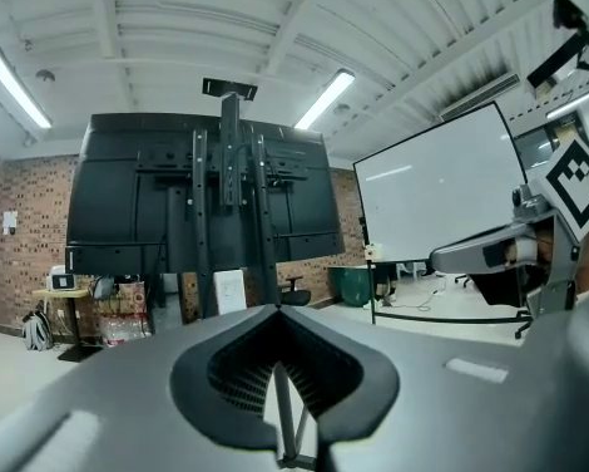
[request] Which of the two, pixel (x=356, y=247) or the stand at (x=232, y=206), is further from the camera? Answer in a sentence.
[reply] Between pixel (x=356, y=247) and the stand at (x=232, y=206), the more distant from the lens is pixel (x=356, y=247).
[request] Pixel (x=112, y=103) is how far from the camera? Give it in feet. A rough figure will do. Answer in a sentence.
[reply] The z-distance from the camera to pixel (x=112, y=103) is 4 feet.
[request] From where this photo was taken, how far away is pixel (x=231, y=284)? Give it in feet. A rough figure will do. Answer in a sentence.
[reply] From the viewpoint of this photo, pixel (x=231, y=284) is 7 feet away.
[request] is pixel (x=431, y=283) nearer to camera compared to pixel (x=394, y=308)
Reply YES or NO.
[reply] NO
[request] What distance is there between the stand at (x=232, y=206) and pixel (x=394, y=308)? Give it in feet. A rough figure will do. Answer in a sentence.
[reply] The distance from the stand at (x=232, y=206) to pixel (x=394, y=308) is 9 feet.
[request] How far is pixel (x=261, y=143) from where the picture was taken? Give it in feet. A rough figure will do. Answer in a sentence.
[reply] Seen from the camera, pixel (x=261, y=143) lies at a depth of 2 feet.
[request] what is distance of pixel (x=110, y=290) to the camera
Give it in feet. A rough figure will do. Answer in a sentence.
[reply] The camera depth at pixel (x=110, y=290) is 4 feet.
